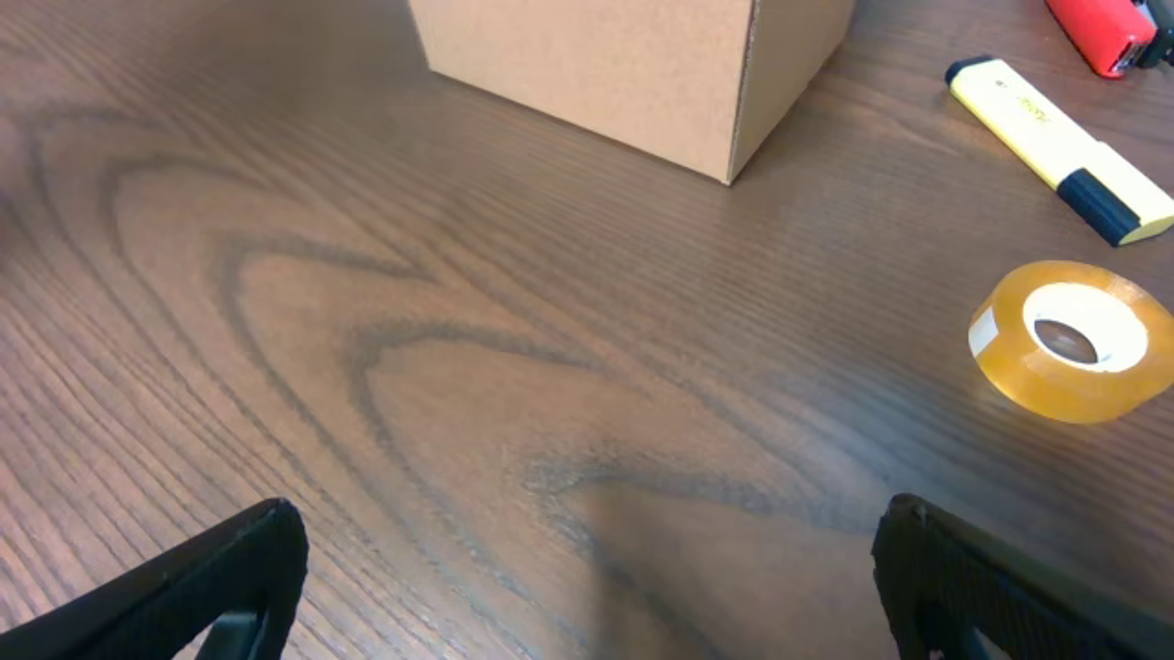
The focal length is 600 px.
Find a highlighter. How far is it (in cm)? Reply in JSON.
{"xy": [1110, 193], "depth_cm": 23.1}
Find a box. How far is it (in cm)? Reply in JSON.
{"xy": [679, 76], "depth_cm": 24.2}
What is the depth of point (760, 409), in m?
0.210
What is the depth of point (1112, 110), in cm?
27.5
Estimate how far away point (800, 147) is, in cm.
28.1
